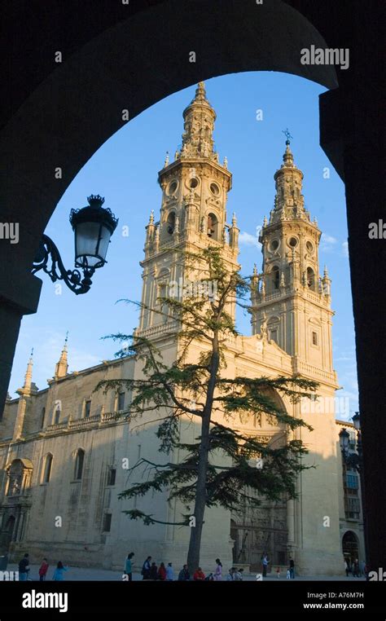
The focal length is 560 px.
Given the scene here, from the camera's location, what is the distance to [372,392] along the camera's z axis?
2.03 meters

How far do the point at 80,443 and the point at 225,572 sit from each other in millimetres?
15673

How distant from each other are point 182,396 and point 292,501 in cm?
1752

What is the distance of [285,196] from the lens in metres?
52.6

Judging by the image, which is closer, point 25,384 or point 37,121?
point 37,121

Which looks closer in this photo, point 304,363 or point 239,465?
point 239,465

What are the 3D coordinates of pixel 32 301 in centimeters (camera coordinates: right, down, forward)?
(-112, -7, 388)

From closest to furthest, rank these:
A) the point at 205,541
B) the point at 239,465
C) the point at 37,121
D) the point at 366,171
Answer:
the point at 366,171 < the point at 37,121 < the point at 239,465 < the point at 205,541

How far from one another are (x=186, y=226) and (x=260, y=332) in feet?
44.7

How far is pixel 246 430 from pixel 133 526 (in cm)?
1139

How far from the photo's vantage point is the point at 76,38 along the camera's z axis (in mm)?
3590

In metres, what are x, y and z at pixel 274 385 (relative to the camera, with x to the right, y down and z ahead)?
(2.58, 2.37, 17.70)

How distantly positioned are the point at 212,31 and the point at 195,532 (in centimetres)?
1434

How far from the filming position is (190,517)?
648 inches

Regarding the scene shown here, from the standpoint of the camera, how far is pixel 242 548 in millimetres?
34375

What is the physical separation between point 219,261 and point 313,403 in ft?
85.3

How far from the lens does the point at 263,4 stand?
3.03 metres

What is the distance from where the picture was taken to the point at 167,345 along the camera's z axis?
1298 inches

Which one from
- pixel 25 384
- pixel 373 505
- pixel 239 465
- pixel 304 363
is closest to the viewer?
pixel 373 505

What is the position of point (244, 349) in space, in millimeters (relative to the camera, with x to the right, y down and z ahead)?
(3502, 2619, 37719)

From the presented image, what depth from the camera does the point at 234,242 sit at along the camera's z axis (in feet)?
129

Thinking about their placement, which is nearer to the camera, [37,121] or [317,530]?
[37,121]

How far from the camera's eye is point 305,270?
46875mm
